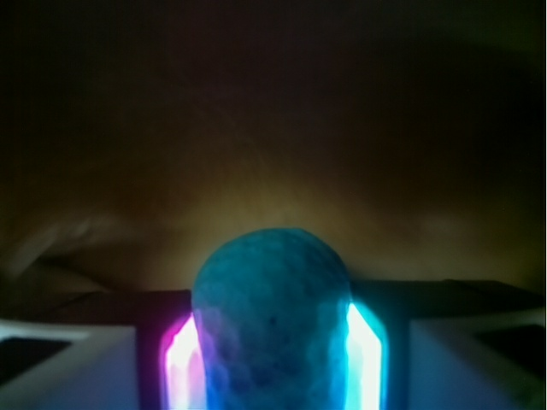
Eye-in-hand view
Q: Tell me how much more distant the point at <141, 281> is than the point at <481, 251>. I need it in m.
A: 0.021
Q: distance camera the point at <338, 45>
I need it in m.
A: 0.090
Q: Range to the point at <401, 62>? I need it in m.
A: 0.089
